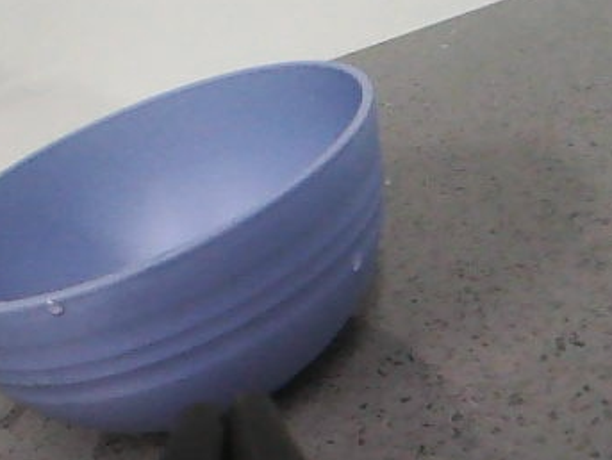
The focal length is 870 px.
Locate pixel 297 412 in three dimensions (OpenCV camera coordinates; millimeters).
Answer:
(-3, 53, 253)

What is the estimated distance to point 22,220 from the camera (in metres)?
0.316

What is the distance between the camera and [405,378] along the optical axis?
251 millimetres

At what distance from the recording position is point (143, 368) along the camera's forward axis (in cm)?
20.8

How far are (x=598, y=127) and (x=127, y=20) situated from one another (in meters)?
0.320

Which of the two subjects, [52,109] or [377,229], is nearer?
[377,229]

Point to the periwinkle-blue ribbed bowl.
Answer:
(161, 255)

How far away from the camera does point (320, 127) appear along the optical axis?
29.1 centimetres

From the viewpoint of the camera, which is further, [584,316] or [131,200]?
[131,200]

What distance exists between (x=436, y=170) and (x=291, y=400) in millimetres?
146

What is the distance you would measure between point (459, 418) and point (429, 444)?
1.2cm

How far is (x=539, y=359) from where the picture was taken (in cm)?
24.2

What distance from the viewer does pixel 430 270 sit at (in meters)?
0.299

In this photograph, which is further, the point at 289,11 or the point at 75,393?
the point at 289,11

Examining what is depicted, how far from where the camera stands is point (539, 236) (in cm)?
29.6

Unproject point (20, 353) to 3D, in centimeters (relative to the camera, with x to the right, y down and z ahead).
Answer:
(-7.0, 3.0, 20.9)

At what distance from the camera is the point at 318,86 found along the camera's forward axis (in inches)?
11.34

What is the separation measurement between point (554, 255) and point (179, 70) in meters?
0.350
